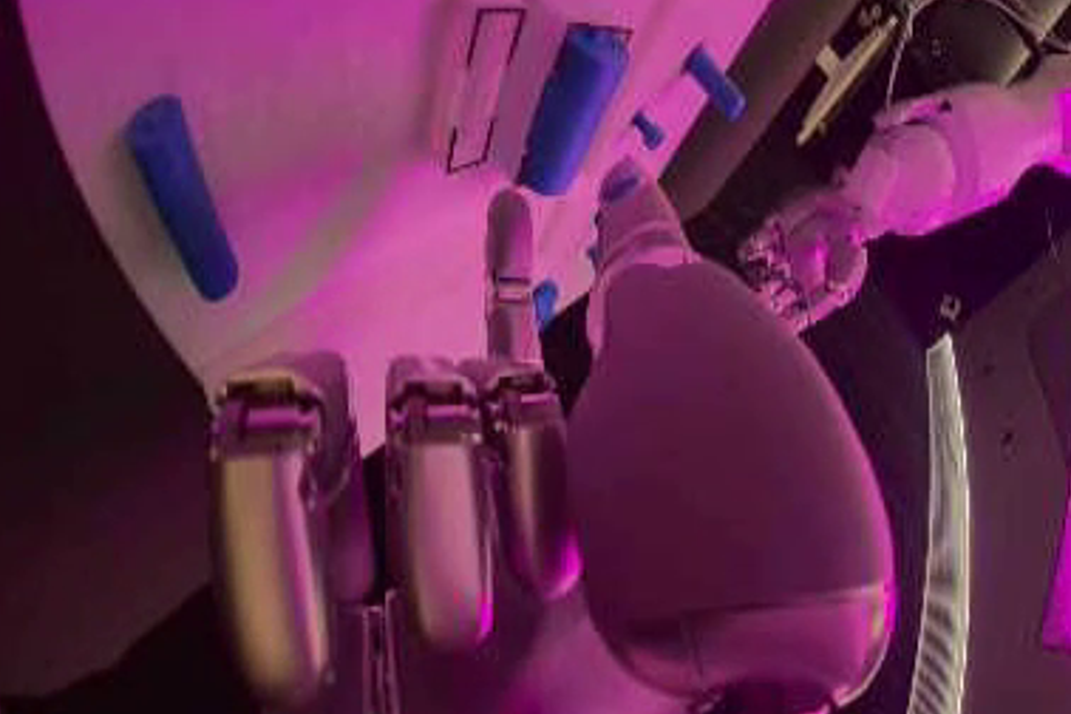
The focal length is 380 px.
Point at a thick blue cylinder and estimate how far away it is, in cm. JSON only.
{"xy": [590, 63], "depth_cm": 12.5}
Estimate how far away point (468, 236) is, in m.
0.206
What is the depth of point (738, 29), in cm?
25.1
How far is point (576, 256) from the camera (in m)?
0.362
